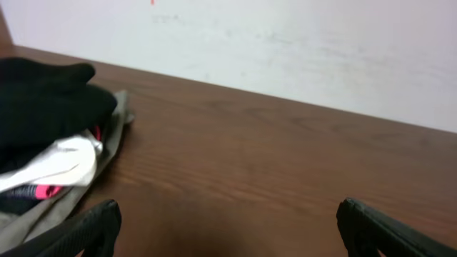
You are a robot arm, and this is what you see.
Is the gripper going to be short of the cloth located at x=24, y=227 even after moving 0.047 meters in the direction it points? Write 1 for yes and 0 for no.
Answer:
1
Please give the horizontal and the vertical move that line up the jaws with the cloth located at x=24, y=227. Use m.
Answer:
0.183 left, 0.097 down
